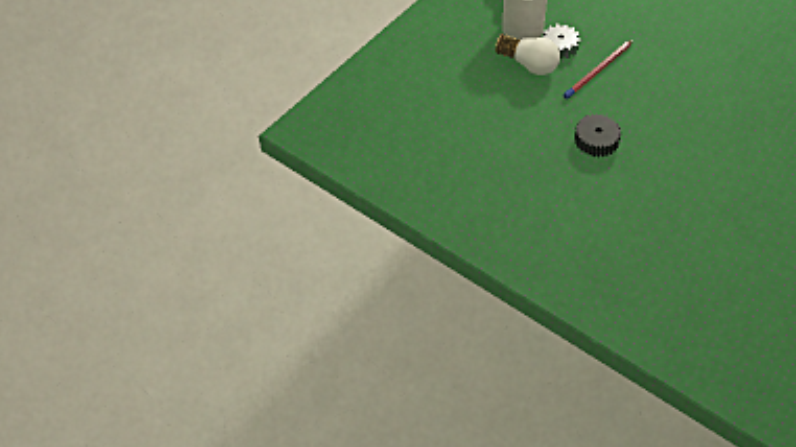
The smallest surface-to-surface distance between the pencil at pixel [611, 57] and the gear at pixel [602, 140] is 43 mm.
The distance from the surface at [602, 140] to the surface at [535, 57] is 135 mm.
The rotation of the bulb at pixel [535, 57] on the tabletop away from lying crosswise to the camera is 26°.
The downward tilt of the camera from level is 53°.
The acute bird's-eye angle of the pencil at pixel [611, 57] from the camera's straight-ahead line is 47°.
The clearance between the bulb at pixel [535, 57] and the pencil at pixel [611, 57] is 30 mm.
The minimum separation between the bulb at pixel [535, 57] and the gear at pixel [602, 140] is 80 mm.
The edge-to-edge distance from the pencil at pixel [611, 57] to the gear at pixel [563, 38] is 34 mm.
